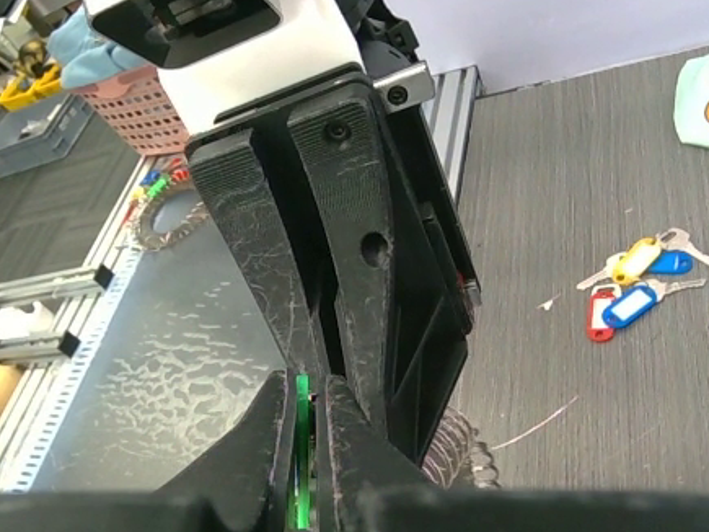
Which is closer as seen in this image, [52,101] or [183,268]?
[183,268]

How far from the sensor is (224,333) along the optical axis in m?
0.731

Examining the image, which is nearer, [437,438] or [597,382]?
[437,438]

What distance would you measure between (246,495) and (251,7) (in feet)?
0.469

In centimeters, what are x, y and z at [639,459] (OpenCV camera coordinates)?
(20.7, 14.0, 46.5)

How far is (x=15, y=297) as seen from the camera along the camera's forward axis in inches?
38.00

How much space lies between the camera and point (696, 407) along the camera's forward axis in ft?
1.550

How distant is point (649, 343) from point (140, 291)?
2.053 feet

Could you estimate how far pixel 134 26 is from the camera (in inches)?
6.63

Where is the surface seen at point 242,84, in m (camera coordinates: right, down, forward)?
(-0.033, -0.054, 0.192)

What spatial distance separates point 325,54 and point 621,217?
0.494 metres

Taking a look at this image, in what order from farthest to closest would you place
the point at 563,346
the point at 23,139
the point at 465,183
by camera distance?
the point at 23,139
the point at 465,183
the point at 563,346

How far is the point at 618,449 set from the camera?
1.560 feet

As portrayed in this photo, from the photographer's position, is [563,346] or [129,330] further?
[129,330]

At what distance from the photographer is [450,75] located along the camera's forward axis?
870 mm

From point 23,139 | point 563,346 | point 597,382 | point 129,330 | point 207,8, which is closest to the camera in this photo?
point 207,8

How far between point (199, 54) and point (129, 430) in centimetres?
60.0

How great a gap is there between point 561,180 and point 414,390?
1.739 ft

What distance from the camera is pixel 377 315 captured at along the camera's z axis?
0.177 metres

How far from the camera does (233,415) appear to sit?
2.116 ft

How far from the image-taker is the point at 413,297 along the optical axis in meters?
0.201

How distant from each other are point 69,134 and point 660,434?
3.569 metres

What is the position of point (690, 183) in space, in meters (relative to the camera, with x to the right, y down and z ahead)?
(0.305, -0.074, 0.603)
